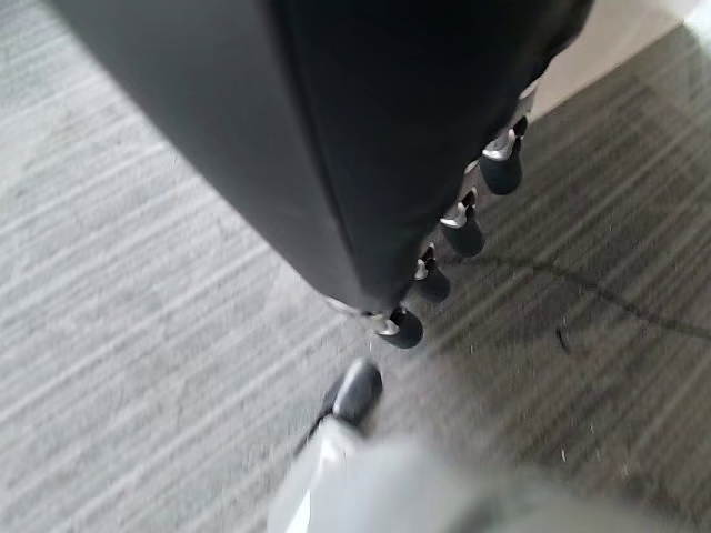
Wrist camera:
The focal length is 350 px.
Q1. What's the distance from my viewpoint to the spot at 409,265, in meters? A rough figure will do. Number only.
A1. 0.09

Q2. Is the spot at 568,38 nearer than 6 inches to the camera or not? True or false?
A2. true

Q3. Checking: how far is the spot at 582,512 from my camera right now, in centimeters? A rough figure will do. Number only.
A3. 12

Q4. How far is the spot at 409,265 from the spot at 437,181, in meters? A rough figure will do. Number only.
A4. 0.03

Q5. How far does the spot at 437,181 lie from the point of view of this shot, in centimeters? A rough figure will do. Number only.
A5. 7

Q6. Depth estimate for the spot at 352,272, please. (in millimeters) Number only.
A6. 79

